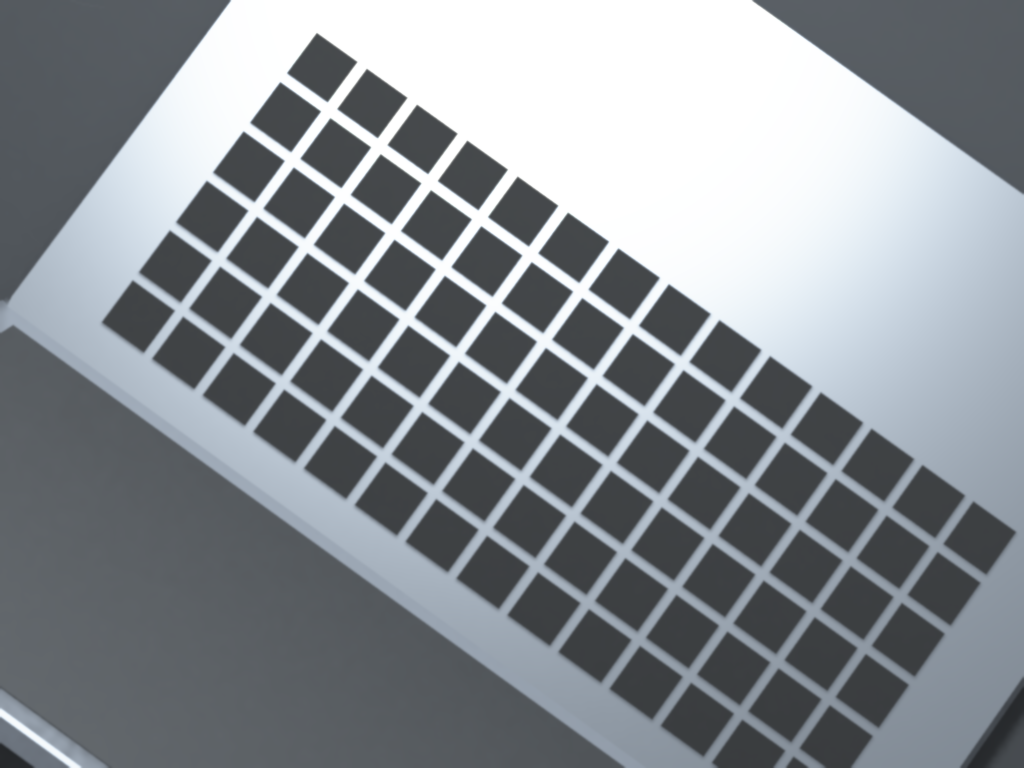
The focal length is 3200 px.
Taking depth into account, what's the distance between point (x=501, y=635) and point (x=517, y=335)? Round it. Write numbers in words.
Answer: nine centimetres
point (x=622, y=302) further from lens than point (x=18, y=615)
Answer: yep
Depth estimate for point (x=517, y=335), please. Round it. Write numbers in words.
Answer: ninety-seven centimetres
Is the distance from the camera to point (x=465, y=509) greater than the distance to point (x=41, y=653)?
Answer: yep
For this image, determine the depth of point (x=501, y=635). Round it. Write numbers in words.
Answer: ninety-seven centimetres
How far is point (x=465, y=509) from point (x=622, y=302)? Round it. Write numbers in words.
Answer: eight centimetres
Depth reading at point (x=32, y=671)? Round it. Write numbers in words.
Answer: eighty-one centimetres
